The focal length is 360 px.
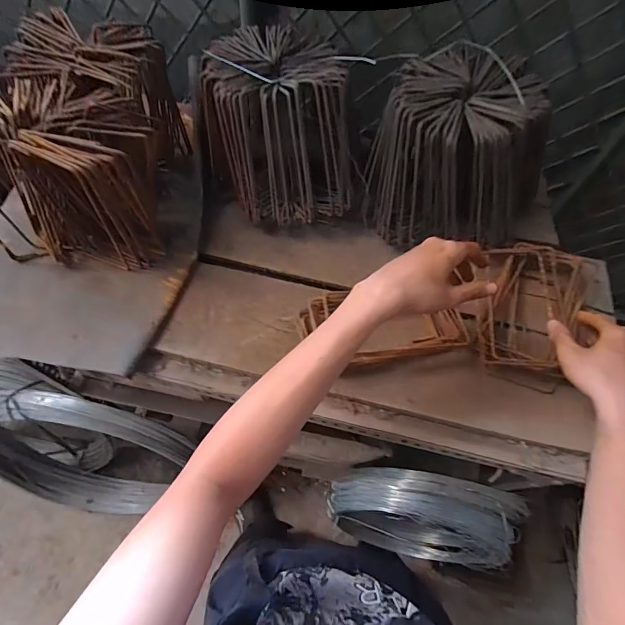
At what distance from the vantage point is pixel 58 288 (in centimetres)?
55.1

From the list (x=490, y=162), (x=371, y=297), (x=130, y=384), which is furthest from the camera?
(x=130, y=384)

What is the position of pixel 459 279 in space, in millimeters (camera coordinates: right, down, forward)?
(175, -39, 430)

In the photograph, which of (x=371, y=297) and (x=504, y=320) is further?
(x=504, y=320)

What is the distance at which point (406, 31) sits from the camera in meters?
0.728

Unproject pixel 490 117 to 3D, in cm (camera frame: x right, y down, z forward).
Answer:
(24.0, -26.1, 48.4)

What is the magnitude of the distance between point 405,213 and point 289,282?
0.218m

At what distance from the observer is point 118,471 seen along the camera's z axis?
130.3 centimetres

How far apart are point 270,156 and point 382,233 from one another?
0.217m

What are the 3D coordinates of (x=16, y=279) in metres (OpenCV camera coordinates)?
(-0.448, -0.051, 0.547)

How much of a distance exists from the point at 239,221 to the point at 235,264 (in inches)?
3.65

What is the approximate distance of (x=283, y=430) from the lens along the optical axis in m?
0.321

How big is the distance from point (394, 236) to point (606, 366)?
0.336m

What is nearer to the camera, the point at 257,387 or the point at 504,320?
the point at 257,387

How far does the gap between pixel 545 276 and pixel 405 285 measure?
33.4 centimetres

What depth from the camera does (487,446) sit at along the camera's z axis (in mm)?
481

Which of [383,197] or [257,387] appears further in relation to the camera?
[383,197]

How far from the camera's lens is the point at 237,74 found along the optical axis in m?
0.522

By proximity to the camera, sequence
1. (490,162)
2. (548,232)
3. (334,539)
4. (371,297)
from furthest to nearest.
(334,539)
(548,232)
(490,162)
(371,297)

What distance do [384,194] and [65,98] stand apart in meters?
0.459

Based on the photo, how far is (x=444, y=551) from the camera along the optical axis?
83.7 cm

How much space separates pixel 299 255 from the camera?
2.033ft

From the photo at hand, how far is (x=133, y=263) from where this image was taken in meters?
0.561
